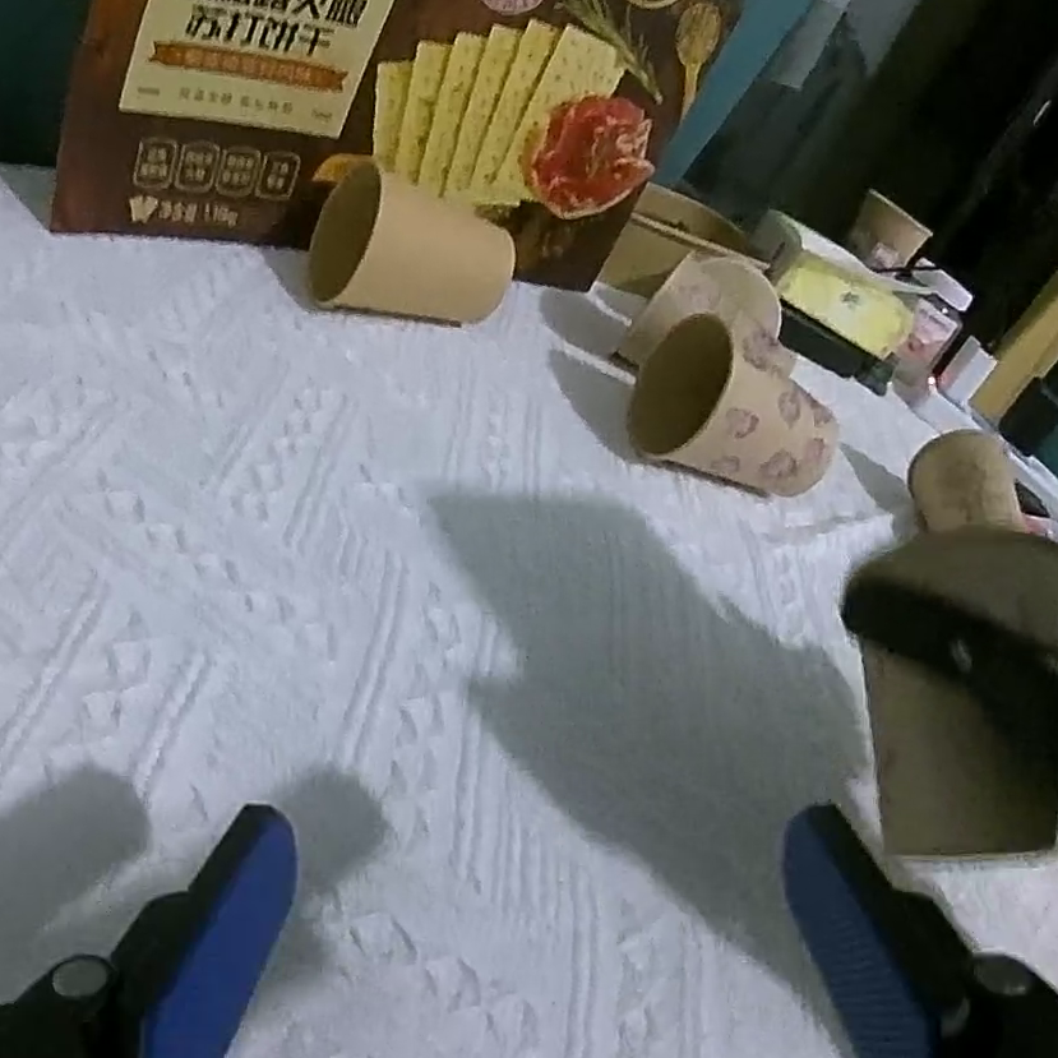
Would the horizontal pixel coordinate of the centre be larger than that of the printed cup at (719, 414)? no
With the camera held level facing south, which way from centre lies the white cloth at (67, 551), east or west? east
